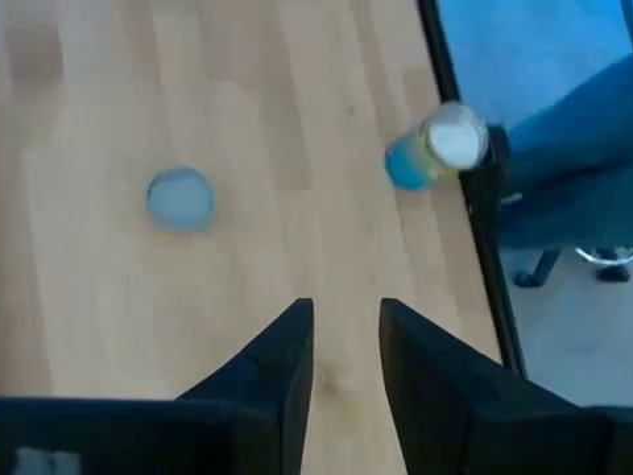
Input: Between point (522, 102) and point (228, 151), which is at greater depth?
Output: Point (522, 102)
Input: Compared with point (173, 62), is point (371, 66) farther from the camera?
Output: Yes
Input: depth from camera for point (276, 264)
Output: Approximately 45.1 cm
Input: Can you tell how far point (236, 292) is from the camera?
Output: Approximately 43.4 cm
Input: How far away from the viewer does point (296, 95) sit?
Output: Approximately 48.8 cm
